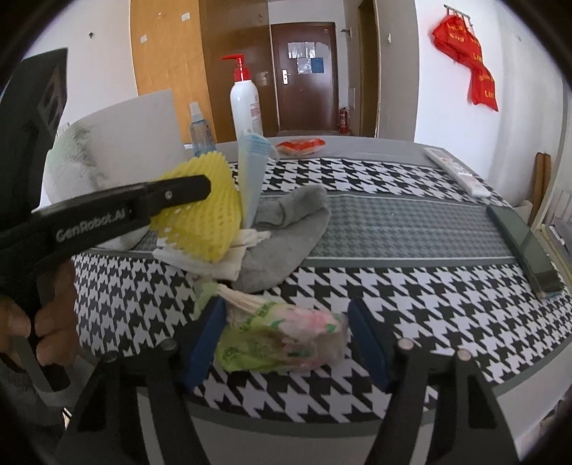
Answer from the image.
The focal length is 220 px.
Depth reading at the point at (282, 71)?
276 cm.
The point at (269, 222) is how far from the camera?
20 cm.
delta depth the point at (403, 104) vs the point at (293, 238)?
88 cm.
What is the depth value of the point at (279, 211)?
19 cm.
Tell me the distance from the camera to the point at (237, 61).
26 cm.
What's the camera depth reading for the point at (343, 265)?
17 cm.
